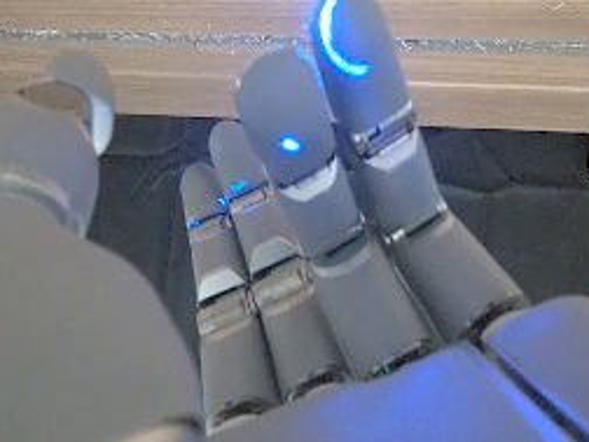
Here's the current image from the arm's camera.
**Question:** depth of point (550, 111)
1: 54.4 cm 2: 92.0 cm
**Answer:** 1

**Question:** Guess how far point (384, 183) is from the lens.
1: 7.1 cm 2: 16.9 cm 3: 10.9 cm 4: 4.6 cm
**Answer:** 3

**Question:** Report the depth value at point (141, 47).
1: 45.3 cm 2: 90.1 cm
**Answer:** 1

